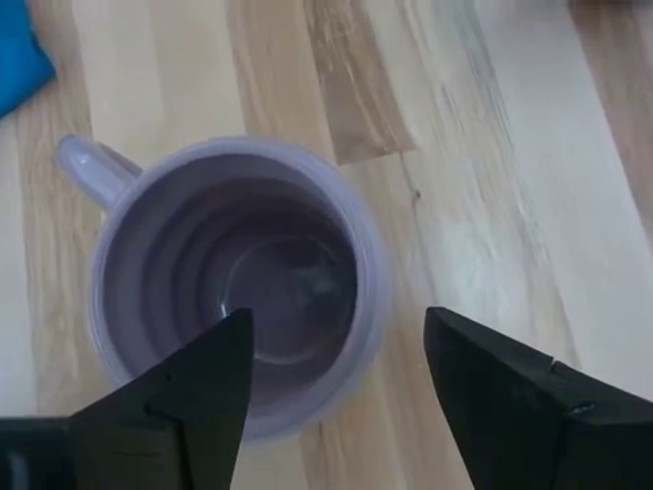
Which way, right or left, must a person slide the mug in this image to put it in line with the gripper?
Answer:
right
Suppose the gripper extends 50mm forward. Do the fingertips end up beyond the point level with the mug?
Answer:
no
